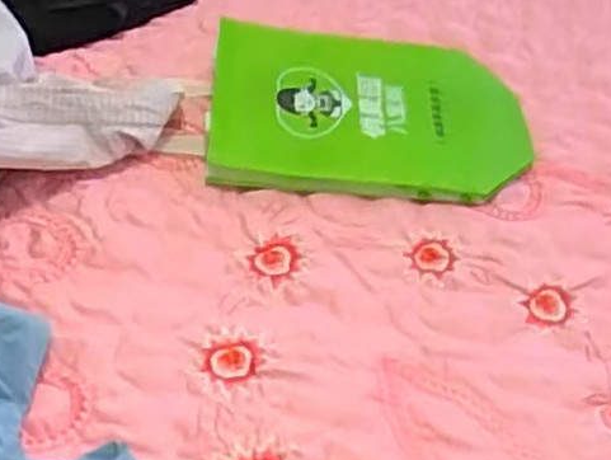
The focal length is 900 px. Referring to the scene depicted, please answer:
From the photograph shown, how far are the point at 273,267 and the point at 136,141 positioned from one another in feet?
0.622

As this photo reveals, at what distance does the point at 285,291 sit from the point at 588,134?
17.10 inches

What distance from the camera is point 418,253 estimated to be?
80.9cm

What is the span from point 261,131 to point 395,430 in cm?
34.2

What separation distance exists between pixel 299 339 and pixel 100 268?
0.183 m

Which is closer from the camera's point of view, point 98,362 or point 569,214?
point 98,362

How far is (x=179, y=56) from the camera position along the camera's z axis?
1.052 meters

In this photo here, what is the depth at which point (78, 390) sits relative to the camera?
0.670 m

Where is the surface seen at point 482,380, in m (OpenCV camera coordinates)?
(0.138, 0.117, 0.703)

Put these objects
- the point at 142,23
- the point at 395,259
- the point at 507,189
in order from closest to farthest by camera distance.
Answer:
1. the point at 395,259
2. the point at 507,189
3. the point at 142,23

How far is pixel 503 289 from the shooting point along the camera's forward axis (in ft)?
2.552

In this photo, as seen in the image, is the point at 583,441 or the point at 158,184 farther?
the point at 158,184

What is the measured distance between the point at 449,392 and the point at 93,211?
346 millimetres

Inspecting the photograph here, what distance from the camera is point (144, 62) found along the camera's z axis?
1003 millimetres

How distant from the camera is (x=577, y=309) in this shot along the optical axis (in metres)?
0.770

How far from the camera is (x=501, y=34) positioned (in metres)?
1.121

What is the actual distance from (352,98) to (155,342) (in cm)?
34.1

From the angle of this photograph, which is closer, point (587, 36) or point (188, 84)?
point (188, 84)

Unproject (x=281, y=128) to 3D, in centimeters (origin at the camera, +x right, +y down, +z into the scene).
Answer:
(-2.4, -9.9, 88.6)

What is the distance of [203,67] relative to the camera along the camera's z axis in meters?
1.024

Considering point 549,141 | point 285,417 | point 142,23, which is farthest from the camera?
point 142,23

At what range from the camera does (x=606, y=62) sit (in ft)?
3.623

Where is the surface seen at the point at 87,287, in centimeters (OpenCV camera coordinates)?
(-17.9, 4.7, 74.2)
